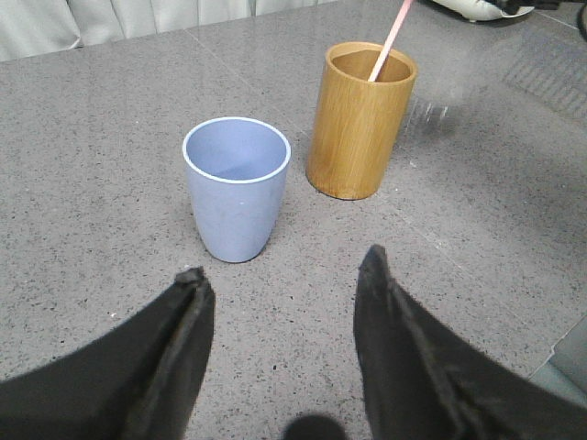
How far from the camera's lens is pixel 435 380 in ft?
0.245

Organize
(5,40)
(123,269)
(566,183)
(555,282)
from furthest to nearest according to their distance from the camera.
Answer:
(5,40)
(566,183)
(555,282)
(123,269)

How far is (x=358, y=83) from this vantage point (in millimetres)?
367

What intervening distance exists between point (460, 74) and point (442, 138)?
188 millimetres

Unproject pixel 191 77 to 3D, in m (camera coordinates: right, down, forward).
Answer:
(-0.137, -0.162, 0.599)

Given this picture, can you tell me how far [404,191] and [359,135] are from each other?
10.7 cm

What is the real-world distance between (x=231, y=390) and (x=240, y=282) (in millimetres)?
88

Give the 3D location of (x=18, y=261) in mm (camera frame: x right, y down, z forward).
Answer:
(-221, 50, 363)

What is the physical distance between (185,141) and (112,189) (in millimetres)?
146

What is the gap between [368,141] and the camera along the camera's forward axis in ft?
1.326

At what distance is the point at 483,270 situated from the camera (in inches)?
15.93

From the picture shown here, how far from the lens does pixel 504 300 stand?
38.4 cm

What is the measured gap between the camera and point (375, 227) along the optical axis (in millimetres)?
430

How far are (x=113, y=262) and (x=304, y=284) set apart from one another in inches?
6.25

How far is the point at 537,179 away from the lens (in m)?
0.512

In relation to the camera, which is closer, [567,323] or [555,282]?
[567,323]

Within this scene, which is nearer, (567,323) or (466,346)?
(466,346)

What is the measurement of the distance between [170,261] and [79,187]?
130 millimetres

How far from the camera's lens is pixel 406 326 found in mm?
88

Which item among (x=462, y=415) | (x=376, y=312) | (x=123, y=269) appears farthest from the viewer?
(x=123, y=269)

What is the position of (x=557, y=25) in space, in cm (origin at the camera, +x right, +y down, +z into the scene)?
(50.8, -33.8, 87.6)

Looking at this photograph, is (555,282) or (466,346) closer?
(466,346)

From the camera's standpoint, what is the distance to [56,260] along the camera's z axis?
0.368 meters
